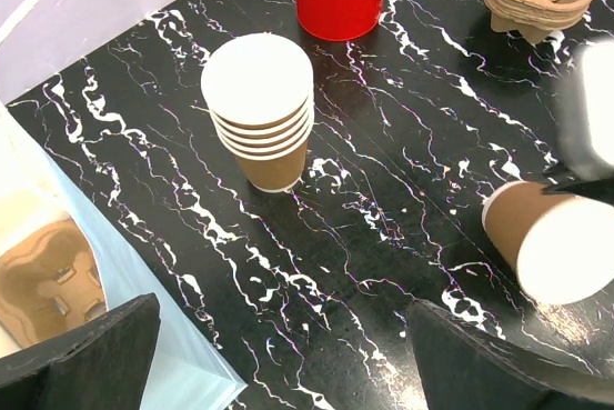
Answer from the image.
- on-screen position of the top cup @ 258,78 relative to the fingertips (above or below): above
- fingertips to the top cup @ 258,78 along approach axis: 242 millimetres
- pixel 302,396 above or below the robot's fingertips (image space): below
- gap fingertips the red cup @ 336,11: 449 millimetres
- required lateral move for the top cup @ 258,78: left
